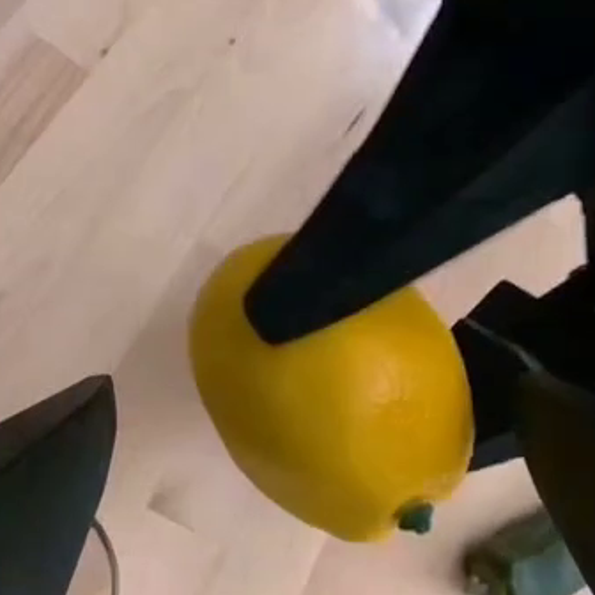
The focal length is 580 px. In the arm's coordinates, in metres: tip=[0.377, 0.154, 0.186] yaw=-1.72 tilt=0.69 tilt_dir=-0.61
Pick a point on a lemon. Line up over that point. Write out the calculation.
Lemon: pixel (333, 397)
Spot straight below the gripper: (309, 407)
Offset right in the image ≈ 0.000 m
Offset up in the image ≈ 0.000 m
Image right, in the arm's axes = (cos(yaw), sin(yaw)) = (cos(-1.72), sin(-1.72)) = (-0.149, -0.989)
Image up, in the arm's axes = (-sin(yaw), cos(yaw)) = (0.989, -0.149)
Move = offset right × image right + offset up × image up = 0.000 × (-0.149, -0.989) + 0.000 × (0.989, -0.149) = (0.000, 0.000) m
New position = tip + move = (0.377, 0.154) + (0.000, 0.000) = (0.377, 0.154) m
Length of the move = √(0.000² + 0.000²) = 0.000 m
Lined up before moving (within 0.02 m)? 0.000 < 0.02, so yes
